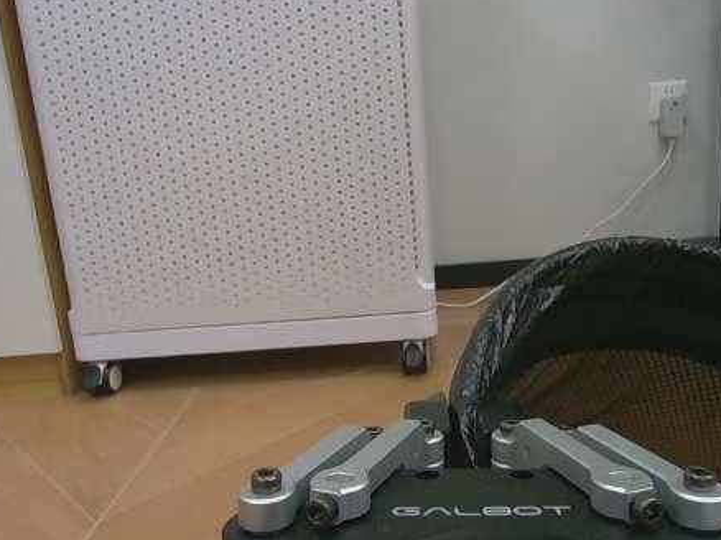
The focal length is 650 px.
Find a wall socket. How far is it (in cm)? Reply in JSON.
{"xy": [667, 89], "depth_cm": 139.8}
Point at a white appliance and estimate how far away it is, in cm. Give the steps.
Pixel: (218, 17)
Opposite edges: (39, 126), (420, 100)
Size in pixels = √((420 − 39)² + (126 − 100)²) = 382 px
True size ≈ 53.7 cm
Distance = focal length × true size / size in pixels = 650 × 53.7 / 382 = 91.4 cm
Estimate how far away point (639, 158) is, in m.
1.436
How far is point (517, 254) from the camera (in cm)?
147.0
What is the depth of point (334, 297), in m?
0.972
